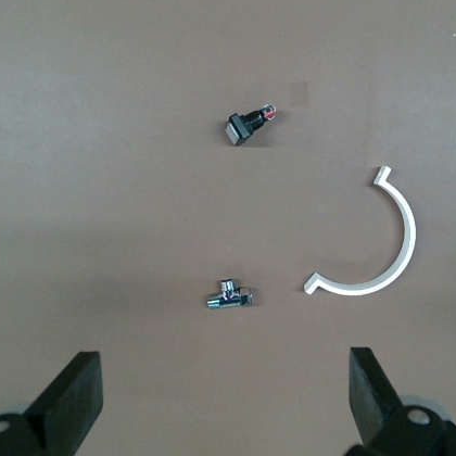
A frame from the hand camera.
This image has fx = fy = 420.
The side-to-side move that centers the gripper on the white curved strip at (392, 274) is 19.2 cm to the right.
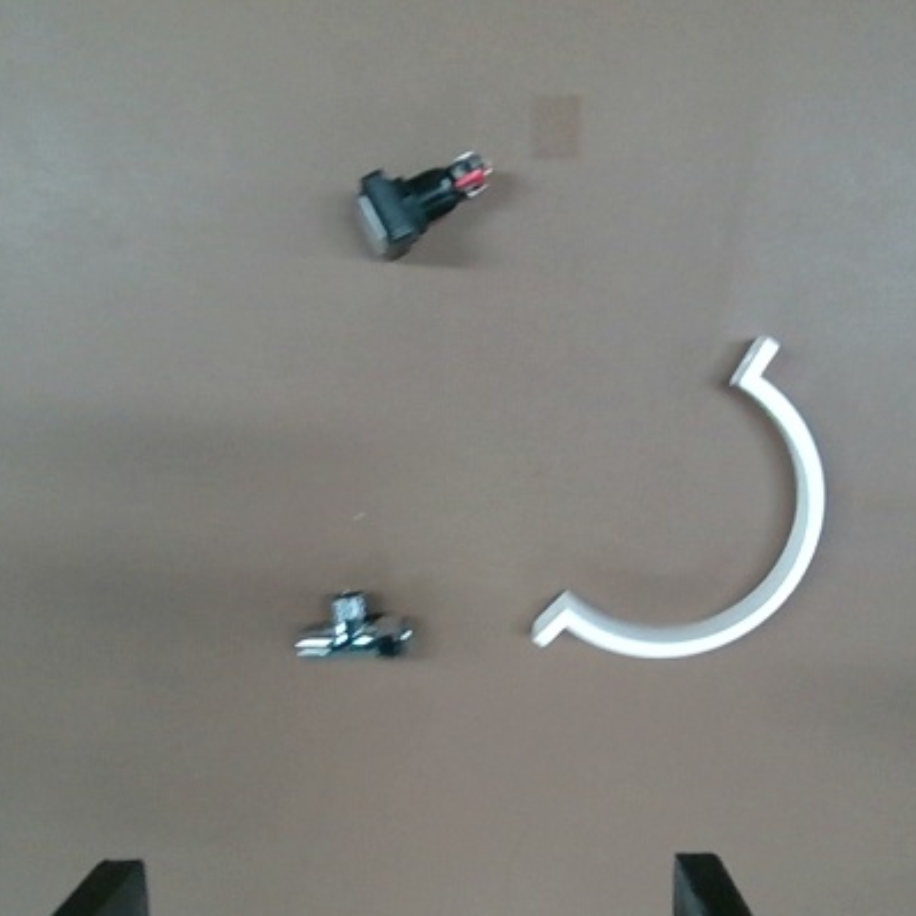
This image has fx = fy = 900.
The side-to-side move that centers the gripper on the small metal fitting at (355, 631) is 5.5 cm to the left.
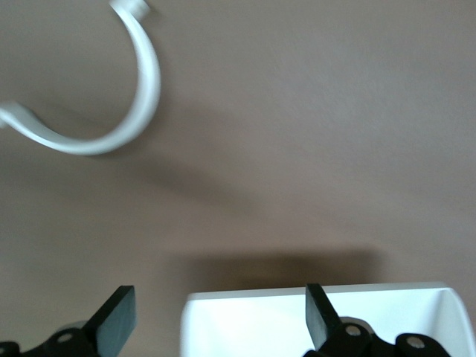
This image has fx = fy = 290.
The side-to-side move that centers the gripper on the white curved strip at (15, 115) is 21.9 cm to the left.
